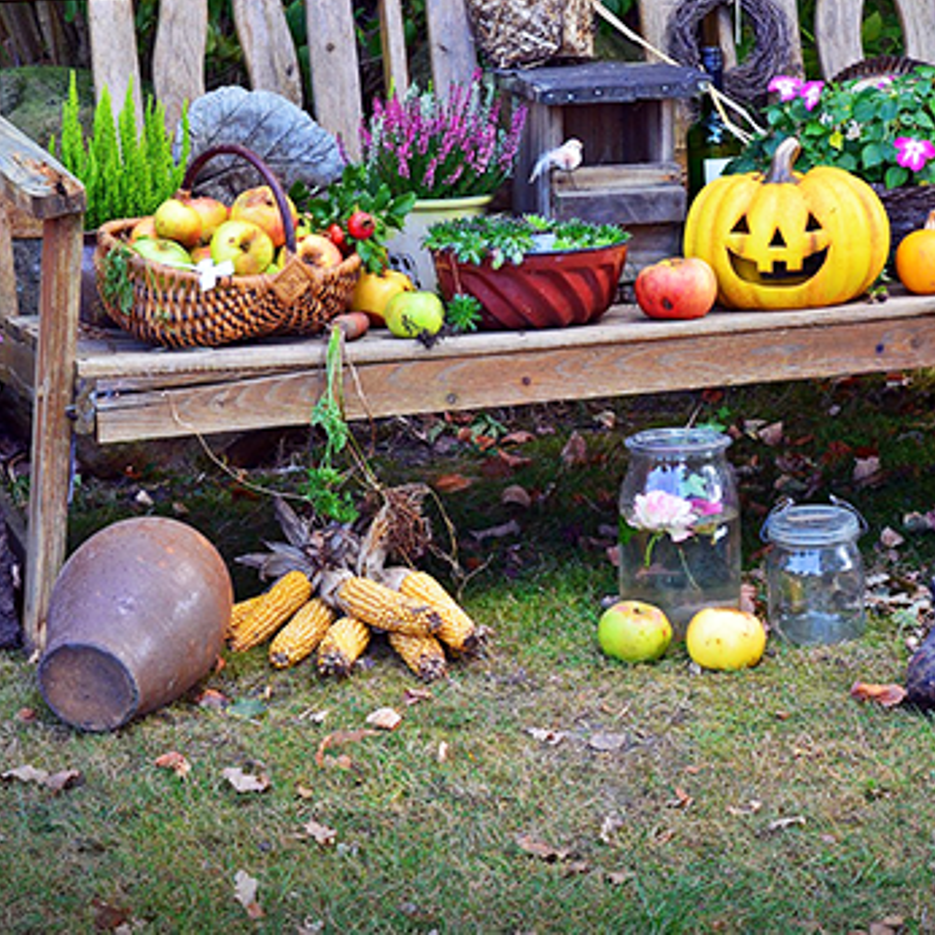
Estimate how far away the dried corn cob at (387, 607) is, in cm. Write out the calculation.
Edges: (334, 587), (440, 632)
Actual span ≈ 22.3 cm
Span in the image = √((440 − 334)² + (632 − 587)²) = 115 px
Focal length ≈ 2010 px
Depth = focal length × actual span / span in the image = 2010 × 22.3 / 115 = 389.8 cm
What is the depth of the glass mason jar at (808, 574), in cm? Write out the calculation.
Edges: (814, 503), (814, 647)
Actual span ≈ 28.5 cm
Span in the image = 647 − 503 = 144 px
Depth = focal length × actual span / span in the image = 2010 × 28.5 / 144 = 397.8 cm
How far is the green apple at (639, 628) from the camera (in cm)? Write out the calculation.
Edges: (595, 634), (673, 635)
Actual span ≈ 15.2 cm
Span in the image = √((673 − 595)² + (635 − 634)²) = 78 px
Depth = focal length × actual span / span in the image = 2010 × 15.2 / 78 = 391.7 cm
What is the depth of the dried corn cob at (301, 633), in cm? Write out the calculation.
Edges: (327, 604), (272, 667)
Actual span ≈ 16.3 cm
Span in the image = √((327 − 272)² + (667 − 604)²) = 84 px
Depth = focal length × actual span / span in the image = 2010 × 16.3 / 84 = 390.0 cm
